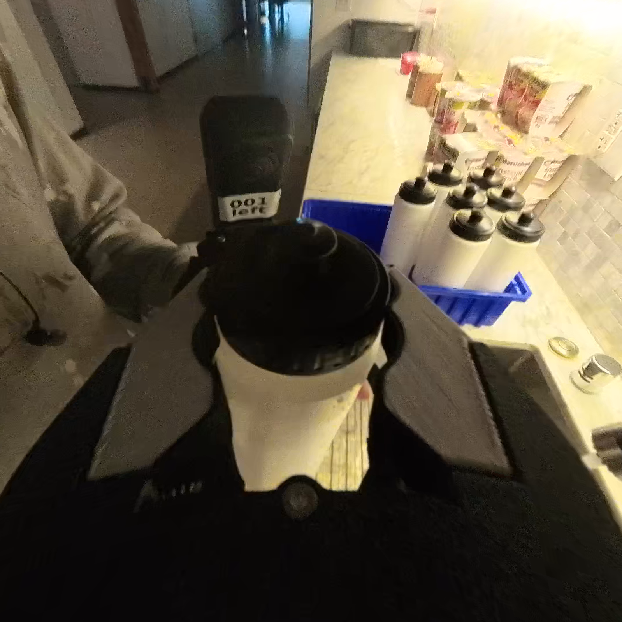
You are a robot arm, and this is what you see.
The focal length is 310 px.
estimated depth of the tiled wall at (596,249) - 0.6 m
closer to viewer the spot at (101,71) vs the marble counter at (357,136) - the marble counter at (357,136)
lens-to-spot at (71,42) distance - 3.8 m
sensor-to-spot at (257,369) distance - 0.1 m
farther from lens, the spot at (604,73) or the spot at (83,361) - the spot at (604,73)
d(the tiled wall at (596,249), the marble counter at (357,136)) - 0.9 m
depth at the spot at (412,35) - 2.1 m
